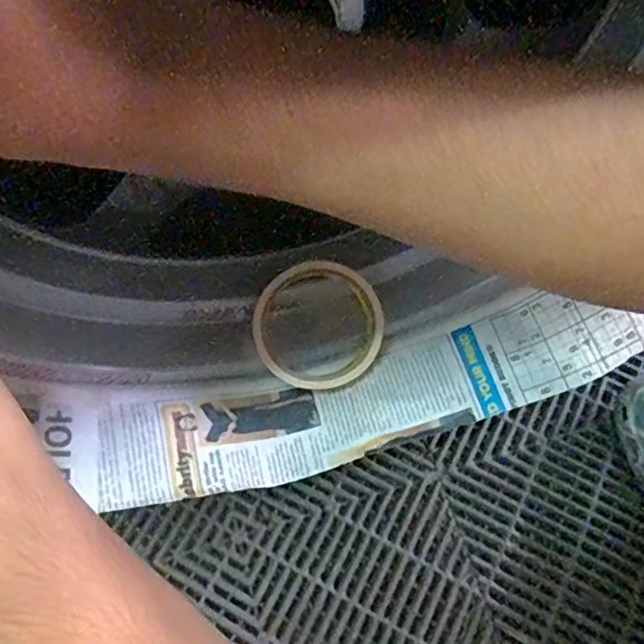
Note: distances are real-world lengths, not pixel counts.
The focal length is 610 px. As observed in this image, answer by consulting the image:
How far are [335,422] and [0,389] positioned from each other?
0.296 metres

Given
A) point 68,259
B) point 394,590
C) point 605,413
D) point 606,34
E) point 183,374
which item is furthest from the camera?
point 605,413

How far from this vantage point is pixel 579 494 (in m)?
0.592

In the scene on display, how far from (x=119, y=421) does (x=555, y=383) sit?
0.301 metres

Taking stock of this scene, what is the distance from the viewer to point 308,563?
1.875 ft

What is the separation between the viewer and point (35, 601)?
0.177 meters

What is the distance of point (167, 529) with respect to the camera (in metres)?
0.584

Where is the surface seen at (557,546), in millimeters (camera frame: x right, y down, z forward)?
(220, 210, 572)

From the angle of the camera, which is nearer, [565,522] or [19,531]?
[19,531]

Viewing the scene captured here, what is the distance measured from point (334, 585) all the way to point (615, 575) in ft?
0.845

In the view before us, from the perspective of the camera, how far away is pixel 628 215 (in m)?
0.187

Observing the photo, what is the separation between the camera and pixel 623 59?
33.8 centimetres

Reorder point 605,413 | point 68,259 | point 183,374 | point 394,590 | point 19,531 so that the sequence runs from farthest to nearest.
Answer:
point 605,413
point 394,590
point 183,374
point 68,259
point 19,531

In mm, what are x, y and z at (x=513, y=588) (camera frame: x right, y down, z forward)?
(174, 243, 558)

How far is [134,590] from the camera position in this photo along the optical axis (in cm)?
20.0

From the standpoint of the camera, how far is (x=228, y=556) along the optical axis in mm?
572

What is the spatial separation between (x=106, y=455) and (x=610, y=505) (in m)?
0.465

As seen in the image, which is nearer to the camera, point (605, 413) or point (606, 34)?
point (606, 34)

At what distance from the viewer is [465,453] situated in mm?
611

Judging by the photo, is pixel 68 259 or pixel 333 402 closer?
pixel 68 259

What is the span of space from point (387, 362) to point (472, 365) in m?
0.063

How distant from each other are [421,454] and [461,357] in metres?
0.194

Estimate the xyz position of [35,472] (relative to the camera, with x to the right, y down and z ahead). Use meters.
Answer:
(-0.088, 0.046, 0.188)
